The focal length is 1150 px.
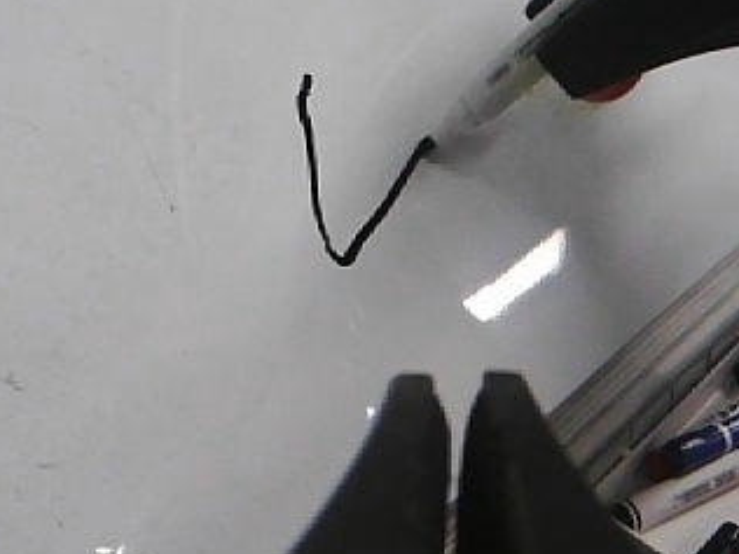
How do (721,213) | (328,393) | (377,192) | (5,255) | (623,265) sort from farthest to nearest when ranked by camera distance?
(721,213) > (623,265) > (377,192) > (328,393) > (5,255)

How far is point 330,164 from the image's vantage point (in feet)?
1.096

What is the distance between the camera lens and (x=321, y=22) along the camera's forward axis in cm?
34.6

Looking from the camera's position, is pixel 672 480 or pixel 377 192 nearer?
pixel 377 192

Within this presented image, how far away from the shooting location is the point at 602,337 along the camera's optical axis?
38.6 centimetres

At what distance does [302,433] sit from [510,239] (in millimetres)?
106

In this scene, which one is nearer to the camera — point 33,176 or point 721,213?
point 33,176

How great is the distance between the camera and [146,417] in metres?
0.285

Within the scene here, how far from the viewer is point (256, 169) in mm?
319

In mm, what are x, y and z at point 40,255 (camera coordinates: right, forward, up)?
(-77, 281, 6)

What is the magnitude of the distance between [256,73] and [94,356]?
0.309 ft

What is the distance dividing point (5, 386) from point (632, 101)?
0.850 feet

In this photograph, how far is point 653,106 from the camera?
43.8 cm

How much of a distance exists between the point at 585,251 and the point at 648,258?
32 mm

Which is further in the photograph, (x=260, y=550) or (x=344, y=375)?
(x=344, y=375)

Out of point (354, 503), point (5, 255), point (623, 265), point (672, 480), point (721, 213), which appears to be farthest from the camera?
point (672, 480)

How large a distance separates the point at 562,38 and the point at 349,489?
25.9 centimetres

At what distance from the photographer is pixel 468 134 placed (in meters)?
0.376

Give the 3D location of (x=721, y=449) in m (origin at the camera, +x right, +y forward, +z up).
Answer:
(0.173, 0.572, -0.085)

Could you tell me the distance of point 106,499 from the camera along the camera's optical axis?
10.81 inches

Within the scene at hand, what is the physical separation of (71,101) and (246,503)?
0.109 m

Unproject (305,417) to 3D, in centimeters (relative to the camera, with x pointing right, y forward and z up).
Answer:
(-1.6, 30.7, -3.6)

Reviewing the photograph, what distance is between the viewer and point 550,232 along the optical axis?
1.266ft
